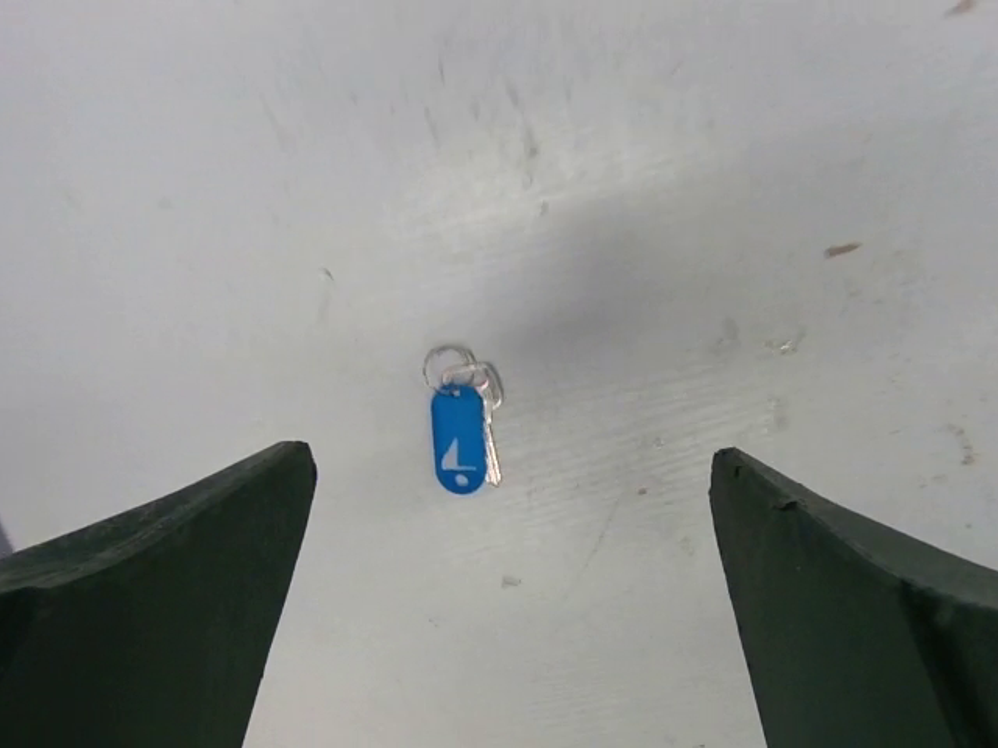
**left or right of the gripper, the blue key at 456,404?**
left

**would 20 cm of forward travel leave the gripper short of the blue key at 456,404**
no

